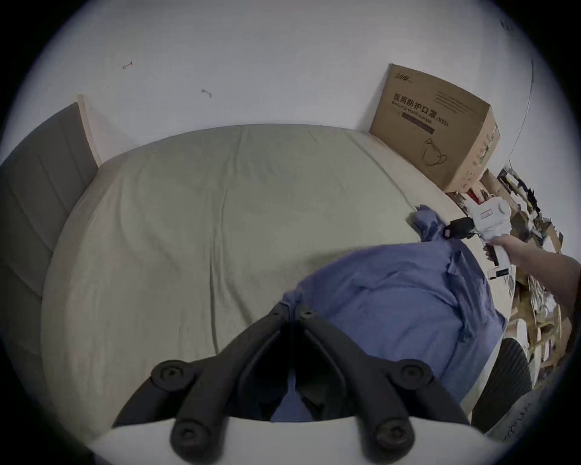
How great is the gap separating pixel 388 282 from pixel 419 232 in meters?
0.222

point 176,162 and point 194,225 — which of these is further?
point 176,162

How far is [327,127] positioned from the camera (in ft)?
2.488

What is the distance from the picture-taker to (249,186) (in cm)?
36.1

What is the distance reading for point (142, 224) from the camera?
26.0 centimetres

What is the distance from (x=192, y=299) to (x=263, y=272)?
0.357 ft

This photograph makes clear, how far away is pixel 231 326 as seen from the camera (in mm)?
187

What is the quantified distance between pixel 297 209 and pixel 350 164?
0.988ft

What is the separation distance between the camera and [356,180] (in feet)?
1.442

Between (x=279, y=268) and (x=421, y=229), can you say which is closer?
(x=279, y=268)

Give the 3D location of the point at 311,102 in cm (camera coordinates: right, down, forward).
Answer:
(9.8, -63.0, 67.0)

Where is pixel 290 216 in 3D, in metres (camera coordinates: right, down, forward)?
(-0.001, -0.031, 0.318)

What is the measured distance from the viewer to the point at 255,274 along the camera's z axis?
23.8 cm

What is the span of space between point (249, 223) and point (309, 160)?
0.975ft

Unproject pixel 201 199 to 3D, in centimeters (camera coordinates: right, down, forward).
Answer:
(-18.3, -7.1, 32.0)

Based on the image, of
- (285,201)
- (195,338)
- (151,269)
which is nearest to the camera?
(195,338)

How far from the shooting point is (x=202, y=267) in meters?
0.231

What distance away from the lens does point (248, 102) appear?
0.587 metres

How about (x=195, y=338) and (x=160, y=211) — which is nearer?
(x=195, y=338)

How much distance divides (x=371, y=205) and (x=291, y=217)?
0.203 metres

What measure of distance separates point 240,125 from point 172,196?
1.700ft

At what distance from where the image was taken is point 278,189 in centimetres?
36.4

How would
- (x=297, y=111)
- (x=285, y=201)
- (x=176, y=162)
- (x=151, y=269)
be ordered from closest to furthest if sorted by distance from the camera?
(x=151, y=269) → (x=285, y=201) → (x=176, y=162) → (x=297, y=111)
